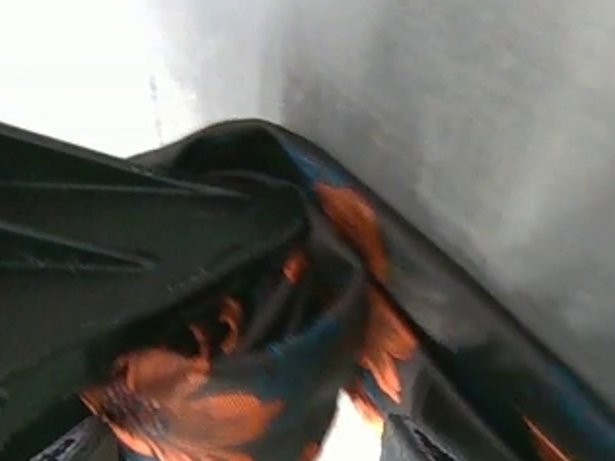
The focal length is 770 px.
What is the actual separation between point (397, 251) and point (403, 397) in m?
0.034

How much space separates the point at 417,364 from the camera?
0.150 meters

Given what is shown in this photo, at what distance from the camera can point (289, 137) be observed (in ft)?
0.524

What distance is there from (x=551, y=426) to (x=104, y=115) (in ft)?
0.660

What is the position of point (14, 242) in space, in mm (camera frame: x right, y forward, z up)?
(-55, 142, -2)

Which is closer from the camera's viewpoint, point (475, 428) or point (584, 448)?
point (584, 448)

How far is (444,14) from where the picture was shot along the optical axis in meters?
0.113

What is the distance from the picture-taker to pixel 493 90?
4.38 inches

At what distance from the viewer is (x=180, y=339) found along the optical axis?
0.474 feet

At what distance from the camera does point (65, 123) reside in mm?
328

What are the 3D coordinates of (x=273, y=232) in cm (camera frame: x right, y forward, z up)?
(-0.7, 15.4, -0.1)

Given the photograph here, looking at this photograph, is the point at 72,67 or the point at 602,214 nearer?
the point at 602,214

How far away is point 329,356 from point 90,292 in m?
0.047

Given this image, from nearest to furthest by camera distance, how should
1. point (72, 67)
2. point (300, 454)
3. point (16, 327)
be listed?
1. point (16, 327)
2. point (300, 454)
3. point (72, 67)

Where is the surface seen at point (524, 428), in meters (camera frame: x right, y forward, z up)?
(0.038, 0.133, -0.035)

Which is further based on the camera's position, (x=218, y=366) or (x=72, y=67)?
(x=72, y=67)

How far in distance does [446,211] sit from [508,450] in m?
0.045

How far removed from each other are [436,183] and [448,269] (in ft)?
0.051

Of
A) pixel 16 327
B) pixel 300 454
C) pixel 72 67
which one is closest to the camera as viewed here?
pixel 16 327

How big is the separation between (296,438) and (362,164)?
5.5 cm

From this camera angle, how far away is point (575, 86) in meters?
0.099

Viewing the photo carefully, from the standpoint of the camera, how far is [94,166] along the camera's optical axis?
0.158 m

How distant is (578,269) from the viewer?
0.111 metres
